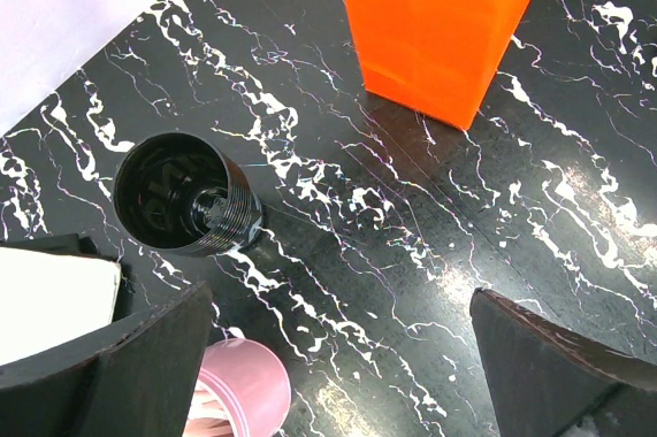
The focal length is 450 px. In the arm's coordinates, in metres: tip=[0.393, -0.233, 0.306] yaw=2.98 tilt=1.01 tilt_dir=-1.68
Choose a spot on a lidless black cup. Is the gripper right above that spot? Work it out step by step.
Lidless black cup: pixel (184, 200)
Spot straight below the gripper: (367, 303)
Gap right in the picture ≈ -0.162 m
Gap up in the picture ≈ 0.088 m
Picture right, in the arm's axes = (cos(yaw), sin(yaw)) = (cos(2.98), sin(2.98)) = (-0.987, 0.161)
Picture up, in the arm's axes = (-sin(yaw), cos(yaw)) = (-0.161, -0.987)
Move = gap right × picture right + gap up × picture up = -0.162 × (-0.987, 0.161) + 0.088 × (-0.161, -0.987) = (0.146, -0.113) m
Target = tip + move = (0.393, -0.233) + (0.146, -0.113) = (0.539, -0.346) m
Length of the move = √(0.146² + (-0.113)²) = 0.185 m
Lined up (within 0.02 m)? 0.185 ≥ 0.02, so no
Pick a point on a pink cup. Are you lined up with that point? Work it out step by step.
Pink cup: pixel (241, 373)
Spot straight below the gripper: (367, 303)
Gap right in the picture ≈ -0.094 m
Gap up in the picture ≈ -0.055 m
Picture right, in the arm's axes = (cos(yaw), sin(yaw)) = (cos(2.98), sin(2.98)) = (-0.987, 0.161)
Picture up, in the arm's axes = (-sin(yaw), cos(yaw)) = (-0.161, -0.987)
Move = gap right × picture right + gap up × picture up = -0.094 × (-0.987, 0.161) + (-0.055) × (-0.161, -0.987) = (0.102, 0.039) m
Target = tip + move = (0.393, -0.233) + (0.102, 0.039) = (0.495, -0.194) m
Length of the move = √(0.102² + 0.039²) = 0.109 m
Lined up (within 0.02 m)? 0.109 ≥ 0.02, so no
